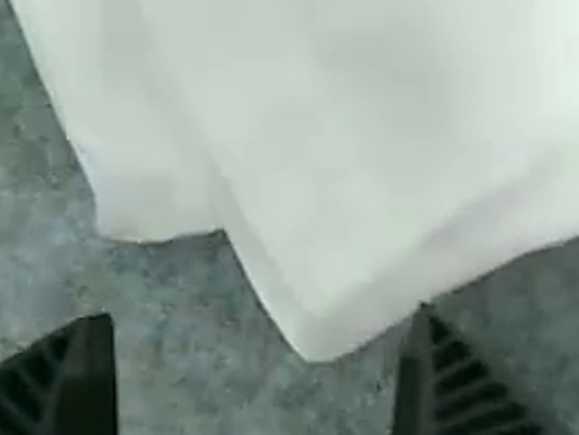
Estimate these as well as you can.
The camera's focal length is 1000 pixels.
Q1. depth of the surface at 500,254
[millimetres]
A1. The distance between the lens and the surface at 500,254 is 171 mm.

Q2. Find the distance between the surface at 336,32 and the camera. [millimetres]
A2. The distance between the lens and the surface at 336,32 is 165 mm.

Q3. Could you estimate how far the surface at 498,274 is from the camera (millimetres)?
A3. The depth of the surface at 498,274 is 178 mm.

Q4. Please give distance of the surface at 427,45 from the surface at 3,156. [millimetres]
A4. Measured point to point, the surface at 427,45 and the surface at 3,156 are 75 mm apart.

Q5. The surface at 169,309 to the surface at 336,32, how far (millimetres)?
A5. As the crow flies, the surface at 169,309 to the surface at 336,32 is 56 mm.

Q6. How far off is the surface at 427,45 from whoever took this picture (millimetres)?
A6. Measured from the camera, the surface at 427,45 is 165 mm away.

